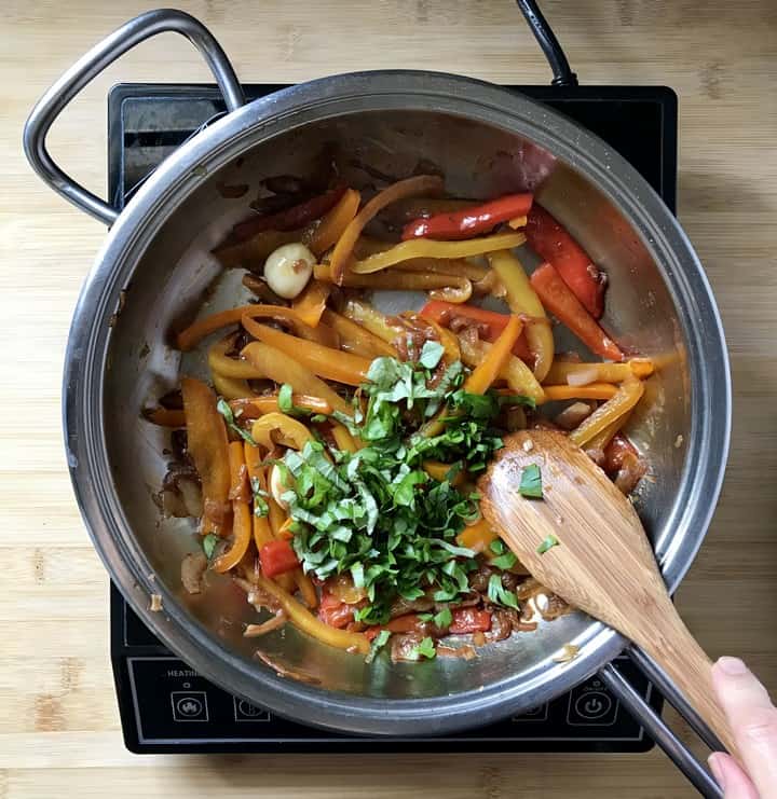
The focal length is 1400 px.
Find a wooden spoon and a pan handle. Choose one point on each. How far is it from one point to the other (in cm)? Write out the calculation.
Wooden spoon: at (596, 555), depth ~ 65.6 cm
Pan handle: at (94, 69), depth ~ 60.1 cm
Offset in the image plane ~ 31.1 cm
Depth offset = 65.6 - 60.1 = 5.5 cm
Straight-line distance = sqrt(offset in the image plane**2 + depth offset**2) = sqrt(31.1**2 + 5.5**2) = 31.6 cm
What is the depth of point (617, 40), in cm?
73.3
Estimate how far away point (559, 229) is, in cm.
71.0
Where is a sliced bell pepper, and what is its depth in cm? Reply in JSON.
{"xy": [437, 250], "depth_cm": 70.8}
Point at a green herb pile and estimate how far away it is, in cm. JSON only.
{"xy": [396, 488], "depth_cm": 68.3}
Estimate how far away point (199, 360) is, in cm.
72.0
